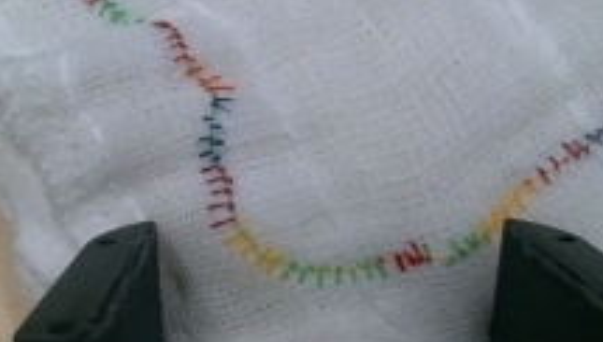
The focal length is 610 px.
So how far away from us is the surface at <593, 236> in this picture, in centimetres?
Estimated at 10.3 cm.
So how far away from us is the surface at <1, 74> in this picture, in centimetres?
Estimated at 9.7 cm.
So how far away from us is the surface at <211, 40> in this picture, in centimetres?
Estimated at 11.2 cm.
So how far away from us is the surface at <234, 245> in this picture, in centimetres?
Estimated at 9.5 cm.
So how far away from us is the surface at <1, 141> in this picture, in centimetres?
Estimated at 10.5 cm.
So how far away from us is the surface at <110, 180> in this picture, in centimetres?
Estimated at 9.8 cm.
